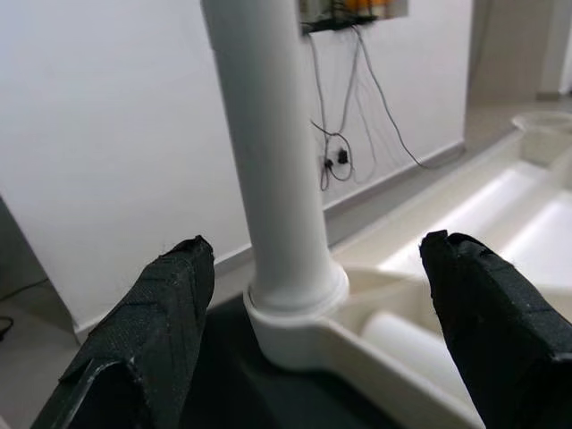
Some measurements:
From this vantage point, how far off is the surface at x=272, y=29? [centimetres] about 14.8 centimetres
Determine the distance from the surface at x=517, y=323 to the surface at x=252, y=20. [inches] about 5.4 inches
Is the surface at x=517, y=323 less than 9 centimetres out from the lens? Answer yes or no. yes
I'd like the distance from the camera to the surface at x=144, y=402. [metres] about 0.062 metres
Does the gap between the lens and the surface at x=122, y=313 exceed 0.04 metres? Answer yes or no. yes
